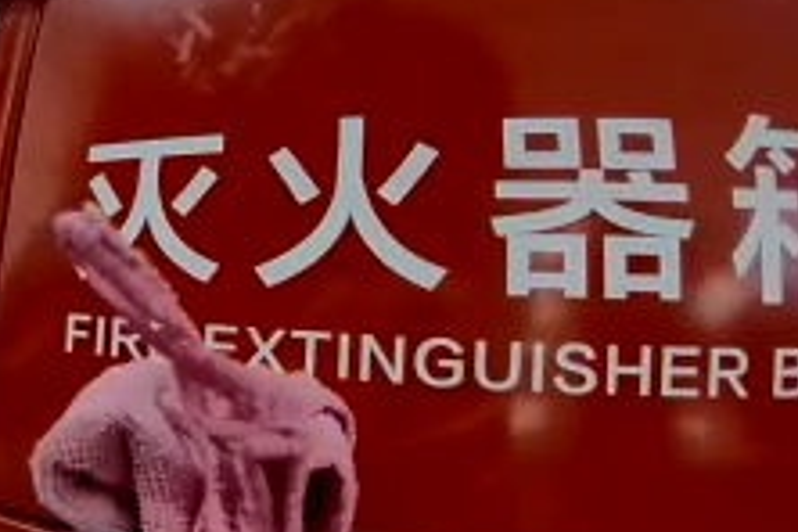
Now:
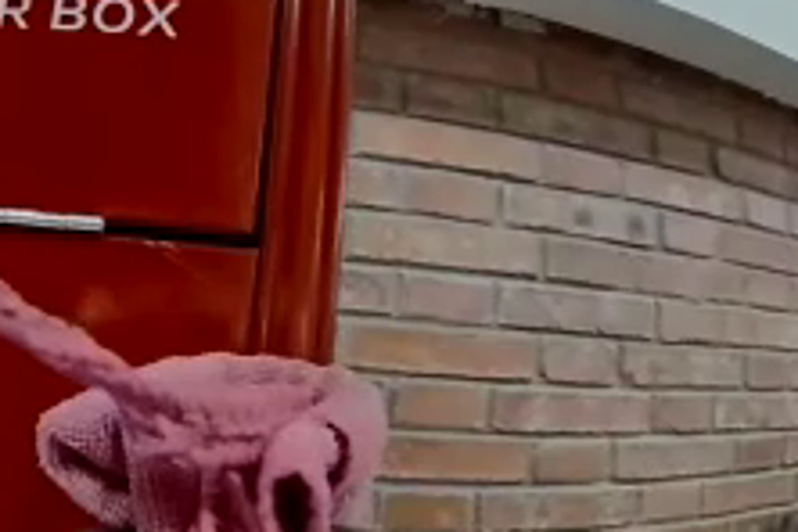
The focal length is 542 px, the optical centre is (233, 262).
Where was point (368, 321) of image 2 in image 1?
hidden
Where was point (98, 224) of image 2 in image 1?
out of view
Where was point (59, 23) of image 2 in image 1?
[777, 387]
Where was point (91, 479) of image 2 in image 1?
on the gripper
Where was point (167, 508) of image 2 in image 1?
on the gripper
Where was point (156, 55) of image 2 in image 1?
out of view
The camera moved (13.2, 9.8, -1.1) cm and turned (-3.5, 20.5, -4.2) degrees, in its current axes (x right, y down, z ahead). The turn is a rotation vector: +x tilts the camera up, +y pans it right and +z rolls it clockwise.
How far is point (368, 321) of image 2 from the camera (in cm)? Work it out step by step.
In image 1: hidden, so can't triangulate
Depth ≈ 57.3 cm
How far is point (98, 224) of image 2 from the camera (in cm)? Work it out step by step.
In image 1: out of view, so can't triangulate
Depth ≈ 13.9 cm
